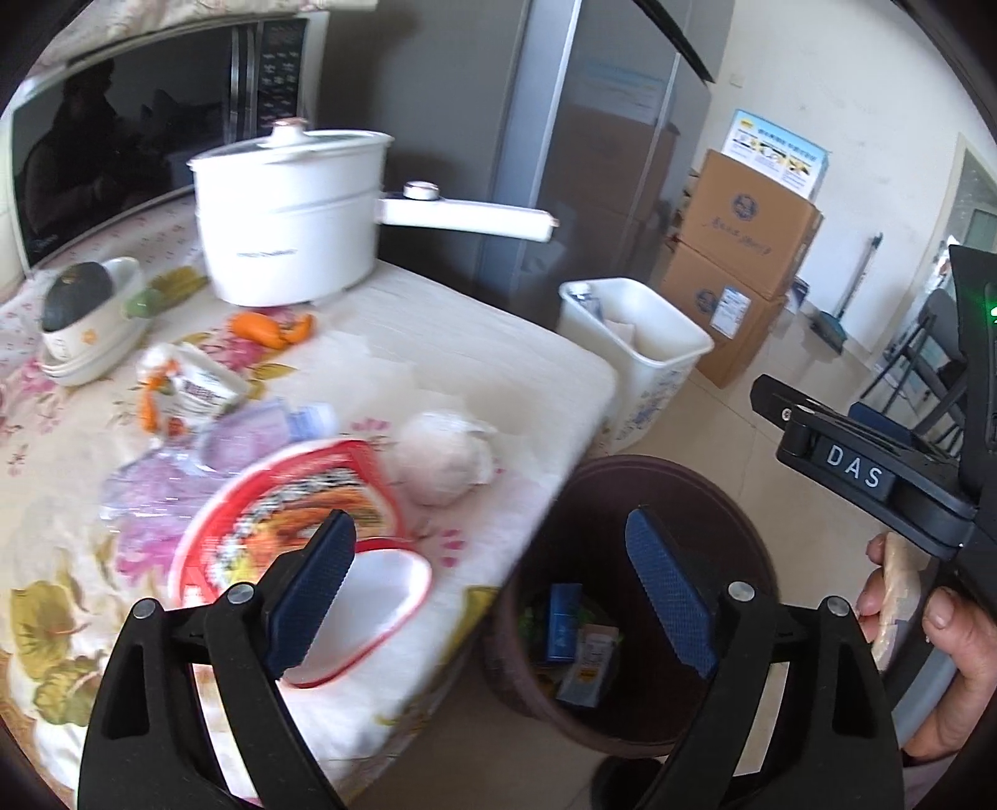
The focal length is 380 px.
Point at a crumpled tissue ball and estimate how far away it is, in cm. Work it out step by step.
Pixel: (442, 458)
Edge pixels: (394, 458), (493, 458)
Size in pixels = 493 − 394 = 99 px
Actual size ≈ 6.3 cm
Distance = focal length × actual size ÷ size in pixels = 380 × 6.3 ÷ 99 = 24.2 cm
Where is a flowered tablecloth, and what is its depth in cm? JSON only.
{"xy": [436, 349], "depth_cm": 36.3}
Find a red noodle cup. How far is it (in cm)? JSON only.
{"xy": [299, 498], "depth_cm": 14.8}
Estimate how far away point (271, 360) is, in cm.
31.7
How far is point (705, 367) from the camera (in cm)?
100.8
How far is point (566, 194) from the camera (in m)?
0.494
